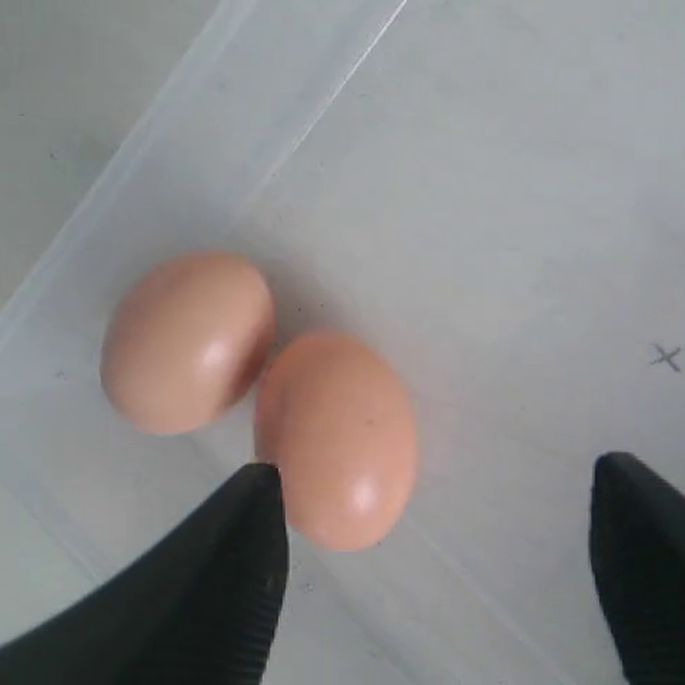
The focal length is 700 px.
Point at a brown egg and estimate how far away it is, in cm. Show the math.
Pixel: (190, 336)
Opposite edges: (119, 410), (258, 271)
Apparent span = √((258 − 119)² + (410 − 271)²) = 197 px
Actual span ≈ 5.3 cm
Distance = focal length × actual span / apparent span = 700 × 5.3 / 197 = 18.8 cm
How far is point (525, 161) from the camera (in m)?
0.20
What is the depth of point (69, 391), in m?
0.24
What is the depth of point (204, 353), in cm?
18.9
